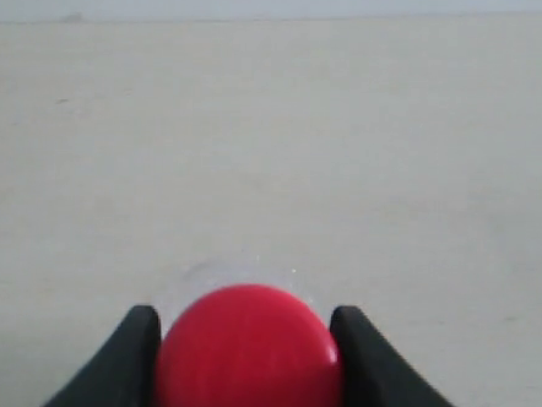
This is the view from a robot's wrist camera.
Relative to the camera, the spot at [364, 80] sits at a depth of 55.4cm.
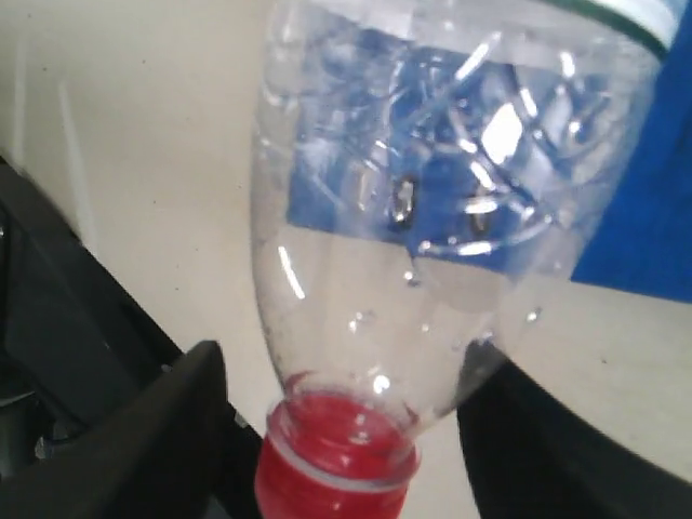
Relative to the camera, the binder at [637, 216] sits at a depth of 10.2cm.
